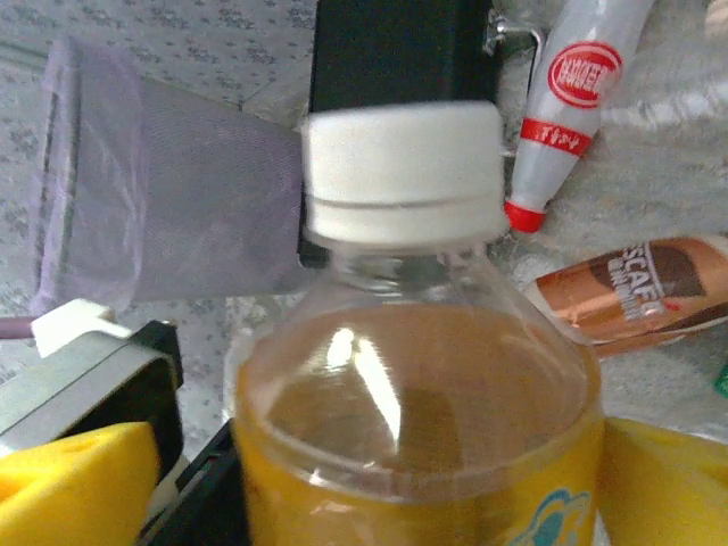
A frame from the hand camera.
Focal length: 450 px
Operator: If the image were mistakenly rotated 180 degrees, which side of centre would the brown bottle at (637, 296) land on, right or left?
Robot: left
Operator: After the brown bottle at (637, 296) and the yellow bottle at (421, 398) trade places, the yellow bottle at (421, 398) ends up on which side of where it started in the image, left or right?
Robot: right
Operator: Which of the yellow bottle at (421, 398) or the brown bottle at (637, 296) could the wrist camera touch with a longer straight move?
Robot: the brown bottle
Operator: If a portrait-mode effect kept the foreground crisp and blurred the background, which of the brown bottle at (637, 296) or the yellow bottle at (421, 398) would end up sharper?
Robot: the yellow bottle
